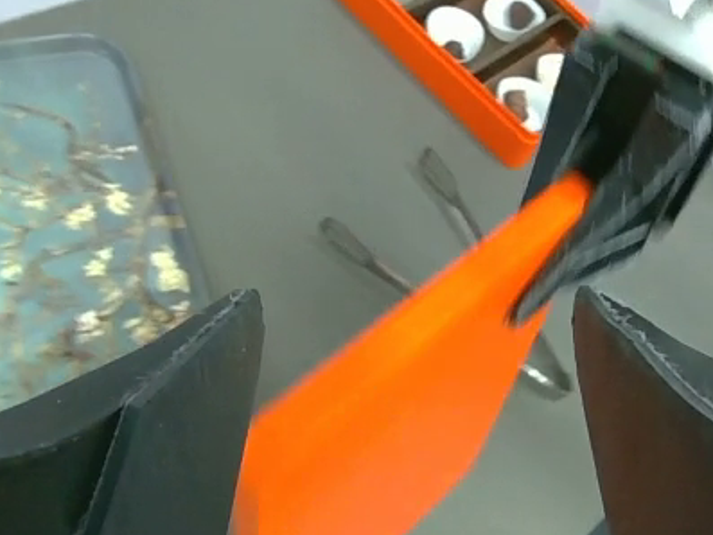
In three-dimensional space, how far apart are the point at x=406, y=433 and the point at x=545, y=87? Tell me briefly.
The straight-line distance between the point at x=406, y=433 and the point at x=545, y=87 is 56.9 cm.
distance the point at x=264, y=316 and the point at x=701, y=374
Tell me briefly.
The distance separating the point at x=264, y=316 and the point at x=701, y=374 is roughly 54.0 cm.
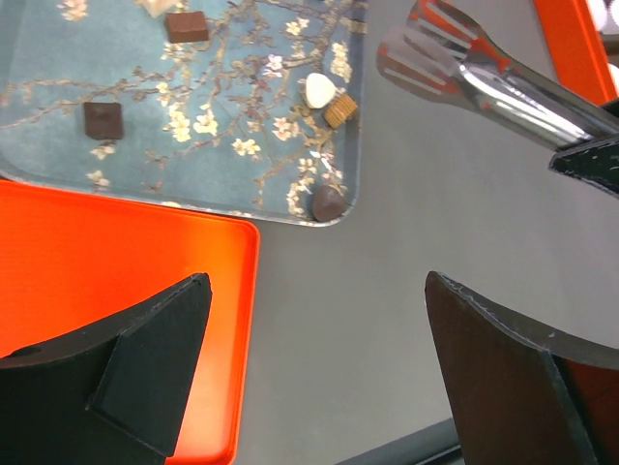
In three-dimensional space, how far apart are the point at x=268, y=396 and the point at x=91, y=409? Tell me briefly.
The straight-line distance between the point at x=268, y=396 and the point at x=91, y=409 is 27.4 cm.
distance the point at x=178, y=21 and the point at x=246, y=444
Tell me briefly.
The distance separating the point at x=178, y=21 and the point at x=246, y=444 is roughly 36.5 cm.
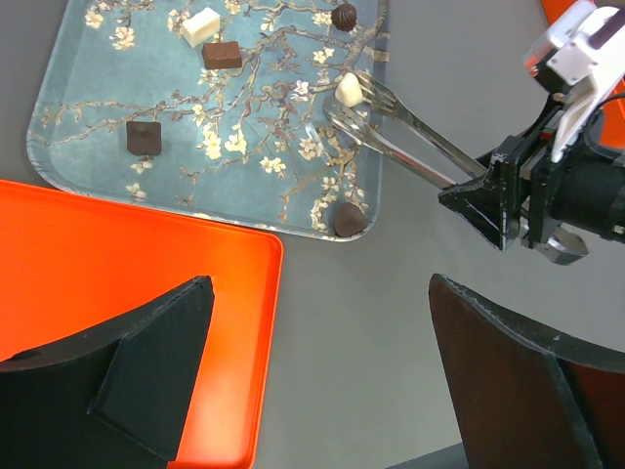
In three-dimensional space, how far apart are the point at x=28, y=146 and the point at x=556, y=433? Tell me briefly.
The straight-line distance between the point at x=28, y=146 and the point at x=556, y=433 is 36.7 cm.
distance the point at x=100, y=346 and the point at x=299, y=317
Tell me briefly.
The distance separating the point at x=100, y=346 and the point at x=299, y=317 is roughly 27.8 cm.
